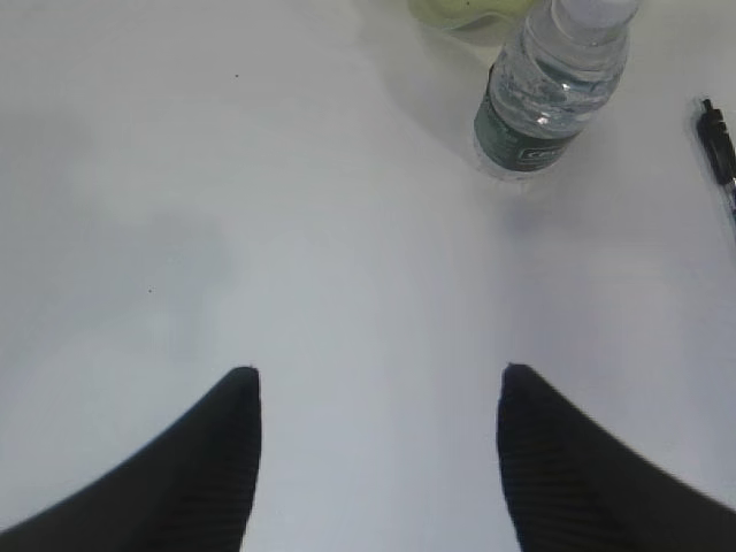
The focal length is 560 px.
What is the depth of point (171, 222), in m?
0.39
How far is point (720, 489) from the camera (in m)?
0.34
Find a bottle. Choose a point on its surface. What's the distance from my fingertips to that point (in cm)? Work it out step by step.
Where the fingertips would meet: at (379, 406), depth ≈ 12.0 cm
Bottle: at (551, 92), depth ≈ 27.5 cm
Ahead = object depth - fingertip depth = 27.5 - 12.0 = 15.5 cm
Right of the fingertips ≈ 8.6 cm
Down from the fingertips ≈ -11.1 cm
Distance = √(ahead² + right² + down²) = √(15.5² + 8.6² + (-11.1)²) = 20.9 cm
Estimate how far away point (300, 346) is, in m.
0.37
